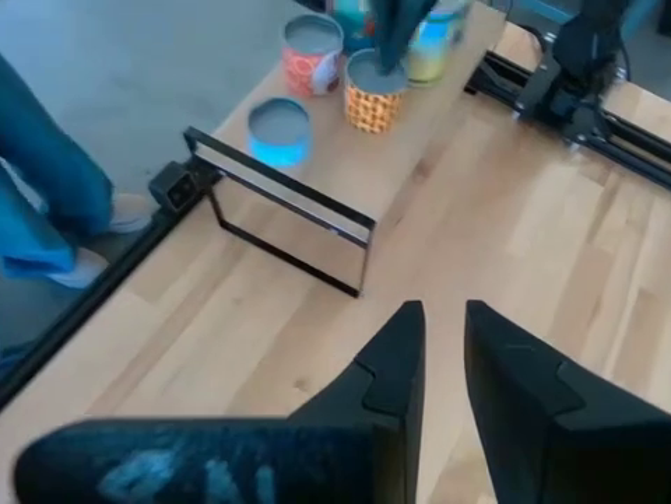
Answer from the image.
To be in the horizontal centre of the wrist-camera image, the black frame rail located at (196, 139) would need to be nudged to the right.
camera-frame move from the small tin located at (280, 130) to the black frame rail located at (196, 139): 7.4 cm to the left, 1.2 cm down and 2.0 cm back
